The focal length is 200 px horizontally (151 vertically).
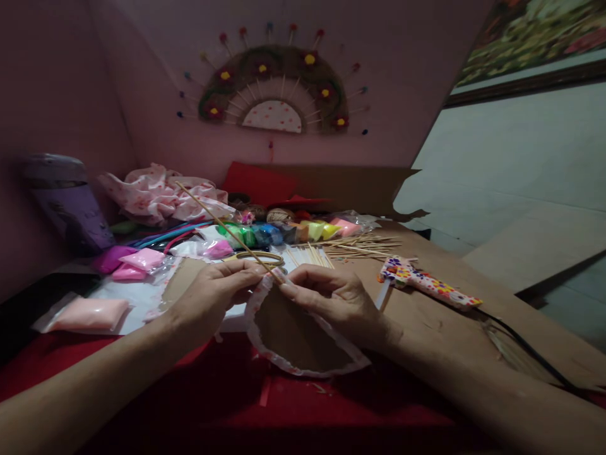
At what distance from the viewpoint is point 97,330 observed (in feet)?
0.554

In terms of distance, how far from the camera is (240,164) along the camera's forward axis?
1.656 ft

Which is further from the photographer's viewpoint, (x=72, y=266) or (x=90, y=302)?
(x=72, y=266)

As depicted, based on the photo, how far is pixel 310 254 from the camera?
0.413 m

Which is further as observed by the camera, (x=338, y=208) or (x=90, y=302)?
(x=338, y=208)

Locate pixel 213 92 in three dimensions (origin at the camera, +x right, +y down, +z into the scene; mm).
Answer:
(-190, -390, 395)

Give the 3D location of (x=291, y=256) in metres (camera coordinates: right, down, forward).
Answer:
(-0.026, 0.076, 0.400)

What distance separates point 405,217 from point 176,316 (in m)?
0.770

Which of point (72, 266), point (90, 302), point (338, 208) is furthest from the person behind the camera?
point (338, 208)

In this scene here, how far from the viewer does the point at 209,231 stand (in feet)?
1.283

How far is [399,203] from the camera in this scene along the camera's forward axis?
1.932m

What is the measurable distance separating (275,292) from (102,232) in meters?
0.321

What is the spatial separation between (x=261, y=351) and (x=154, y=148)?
1.983 ft

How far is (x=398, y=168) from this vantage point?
65.4 centimetres

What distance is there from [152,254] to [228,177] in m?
0.348

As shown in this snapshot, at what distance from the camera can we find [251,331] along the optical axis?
7.36 inches

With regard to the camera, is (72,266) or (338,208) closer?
(72,266)

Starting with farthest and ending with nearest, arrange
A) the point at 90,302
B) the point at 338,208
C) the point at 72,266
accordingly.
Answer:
1. the point at 338,208
2. the point at 72,266
3. the point at 90,302

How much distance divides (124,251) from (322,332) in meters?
0.336

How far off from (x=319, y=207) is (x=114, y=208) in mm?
539

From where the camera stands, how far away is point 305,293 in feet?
0.605

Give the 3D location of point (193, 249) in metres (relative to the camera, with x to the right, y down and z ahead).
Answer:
(-0.202, 0.055, 0.330)

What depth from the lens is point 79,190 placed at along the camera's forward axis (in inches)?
8.64
